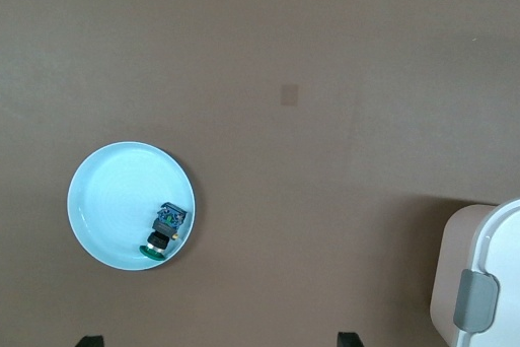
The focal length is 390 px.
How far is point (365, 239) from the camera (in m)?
0.56
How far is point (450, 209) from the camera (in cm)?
55.4
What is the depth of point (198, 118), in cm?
56.1
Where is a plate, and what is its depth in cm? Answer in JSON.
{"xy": [120, 187], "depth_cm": 57.2}
